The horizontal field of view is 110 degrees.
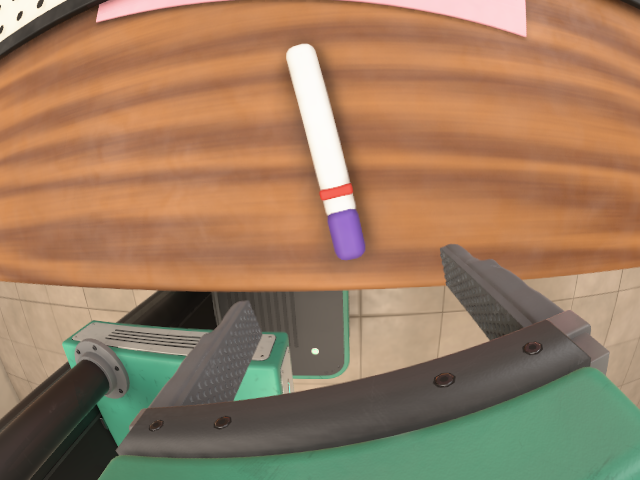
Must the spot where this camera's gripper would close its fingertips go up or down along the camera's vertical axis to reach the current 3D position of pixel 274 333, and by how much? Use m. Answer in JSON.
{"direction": "down", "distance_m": 0.083}

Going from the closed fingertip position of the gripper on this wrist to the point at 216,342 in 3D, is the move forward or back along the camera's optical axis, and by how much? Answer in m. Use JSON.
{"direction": "back", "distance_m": 0.043}

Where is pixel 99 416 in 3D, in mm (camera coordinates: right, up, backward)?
(-327, -262, -367)

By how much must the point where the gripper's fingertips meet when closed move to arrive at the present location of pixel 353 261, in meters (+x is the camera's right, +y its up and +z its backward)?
(0.018, 0.009, -0.144)

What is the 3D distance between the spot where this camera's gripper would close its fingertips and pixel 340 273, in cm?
14.8

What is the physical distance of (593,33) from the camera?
0.243 meters

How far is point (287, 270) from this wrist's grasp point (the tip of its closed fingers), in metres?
0.158

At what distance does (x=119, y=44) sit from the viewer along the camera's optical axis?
0.285 metres

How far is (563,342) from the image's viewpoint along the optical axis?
0.055 meters

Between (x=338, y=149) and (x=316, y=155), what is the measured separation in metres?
0.020

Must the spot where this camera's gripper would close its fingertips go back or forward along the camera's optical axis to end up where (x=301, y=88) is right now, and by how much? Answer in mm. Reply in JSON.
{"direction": "forward", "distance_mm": 90}

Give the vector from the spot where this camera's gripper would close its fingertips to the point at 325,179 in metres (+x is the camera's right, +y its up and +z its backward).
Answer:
(-0.011, 0.084, -0.108)

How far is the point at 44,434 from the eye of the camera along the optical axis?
20.4 centimetres

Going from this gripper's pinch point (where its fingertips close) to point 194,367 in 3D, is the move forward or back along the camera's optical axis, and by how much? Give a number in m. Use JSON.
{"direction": "back", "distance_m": 0.063}

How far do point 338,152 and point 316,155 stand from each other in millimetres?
20

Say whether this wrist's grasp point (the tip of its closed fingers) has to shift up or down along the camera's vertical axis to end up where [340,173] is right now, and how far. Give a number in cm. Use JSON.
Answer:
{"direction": "up", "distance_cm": 8.9}

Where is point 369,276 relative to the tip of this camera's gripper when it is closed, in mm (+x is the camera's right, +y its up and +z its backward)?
(34, -6, -146)

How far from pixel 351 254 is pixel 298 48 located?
19.5cm

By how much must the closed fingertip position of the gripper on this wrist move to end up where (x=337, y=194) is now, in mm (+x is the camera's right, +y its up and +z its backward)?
(0, 70, -107)

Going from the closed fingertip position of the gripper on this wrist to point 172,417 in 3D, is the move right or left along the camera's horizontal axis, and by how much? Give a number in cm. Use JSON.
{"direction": "left", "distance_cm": 5.4}
